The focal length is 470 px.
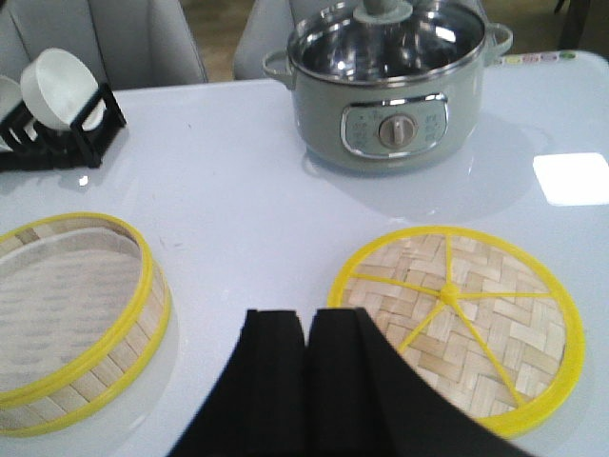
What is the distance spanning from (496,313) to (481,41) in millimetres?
308

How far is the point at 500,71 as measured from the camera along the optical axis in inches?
29.06

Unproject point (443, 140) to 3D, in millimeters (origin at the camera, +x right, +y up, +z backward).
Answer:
(166, 90, -549)

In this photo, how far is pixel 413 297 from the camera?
0.421 m

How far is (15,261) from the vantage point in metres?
0.514

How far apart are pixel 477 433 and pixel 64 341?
45.7 centimetres

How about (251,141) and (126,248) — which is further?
(251,141)

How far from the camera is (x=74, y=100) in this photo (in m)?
0.690

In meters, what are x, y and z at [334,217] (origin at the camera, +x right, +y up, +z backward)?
(0.039, 0.000, -0.557)

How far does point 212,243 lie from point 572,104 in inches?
20.67

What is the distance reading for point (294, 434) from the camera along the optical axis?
74mm

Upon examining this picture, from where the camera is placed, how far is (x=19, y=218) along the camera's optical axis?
2.062 feet

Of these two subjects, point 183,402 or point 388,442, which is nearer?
point 388,442

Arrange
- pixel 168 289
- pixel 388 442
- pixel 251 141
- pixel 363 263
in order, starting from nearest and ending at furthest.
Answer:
pixel 388 442 < pixel 363 263 < pixel 168 289 < pixel 251 141

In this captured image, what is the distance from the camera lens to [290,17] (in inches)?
34.52

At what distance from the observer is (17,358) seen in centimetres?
43.6

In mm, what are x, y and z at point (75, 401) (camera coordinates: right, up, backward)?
(-191, -156, -401)

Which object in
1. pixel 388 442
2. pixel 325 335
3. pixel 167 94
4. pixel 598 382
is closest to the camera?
pixel 388 442

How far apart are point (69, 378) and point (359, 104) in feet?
1.244

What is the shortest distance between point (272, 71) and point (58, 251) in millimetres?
325

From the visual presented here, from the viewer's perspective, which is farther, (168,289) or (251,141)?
(251,141)

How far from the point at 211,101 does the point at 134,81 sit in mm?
271

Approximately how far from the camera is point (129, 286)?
48.1 centimetres
